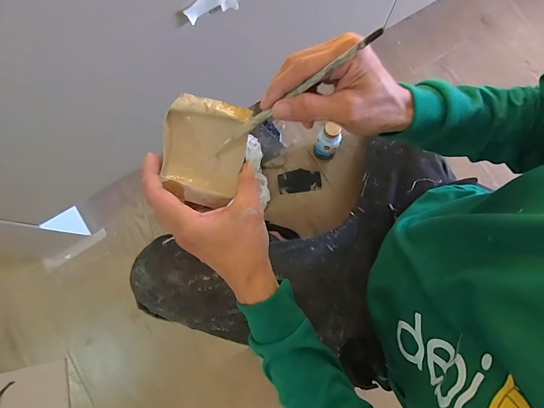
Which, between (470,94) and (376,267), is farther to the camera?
(376,267)

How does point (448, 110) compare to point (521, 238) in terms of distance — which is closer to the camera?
point (521, 238)

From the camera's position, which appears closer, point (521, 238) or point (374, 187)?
point (521, 238)

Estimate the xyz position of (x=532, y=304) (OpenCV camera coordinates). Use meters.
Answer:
(0.177, 0.068, 0.212)

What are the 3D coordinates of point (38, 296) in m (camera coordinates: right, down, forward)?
(-0.611, 0.243, 0.883)

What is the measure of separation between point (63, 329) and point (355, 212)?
810 millimetres

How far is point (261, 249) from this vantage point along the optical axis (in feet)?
0.99

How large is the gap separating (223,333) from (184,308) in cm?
6.5

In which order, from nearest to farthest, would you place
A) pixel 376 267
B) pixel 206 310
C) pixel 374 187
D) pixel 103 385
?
pixel 206 310 → pixel 376 267 → pixel 374 187 → pixel 103 385

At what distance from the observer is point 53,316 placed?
87.7 centimetres

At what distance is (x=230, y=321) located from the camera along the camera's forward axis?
429 mm

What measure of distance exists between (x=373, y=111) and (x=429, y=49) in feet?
3.01

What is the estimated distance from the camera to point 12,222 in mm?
645

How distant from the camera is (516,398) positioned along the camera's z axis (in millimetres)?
213

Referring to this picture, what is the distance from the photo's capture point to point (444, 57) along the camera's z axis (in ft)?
3.21

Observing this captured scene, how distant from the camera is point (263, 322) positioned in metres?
0.31

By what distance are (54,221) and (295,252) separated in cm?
57.0

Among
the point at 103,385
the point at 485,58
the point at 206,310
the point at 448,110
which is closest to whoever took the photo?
the point at 448,110

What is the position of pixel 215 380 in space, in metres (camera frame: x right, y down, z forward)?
(-0.142, 0.446, 0.831)

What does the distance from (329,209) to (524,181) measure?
60.8 centimetres

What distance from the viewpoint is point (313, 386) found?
310 mm

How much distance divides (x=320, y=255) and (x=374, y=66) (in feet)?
1.08

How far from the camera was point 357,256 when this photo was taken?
1.760 feet
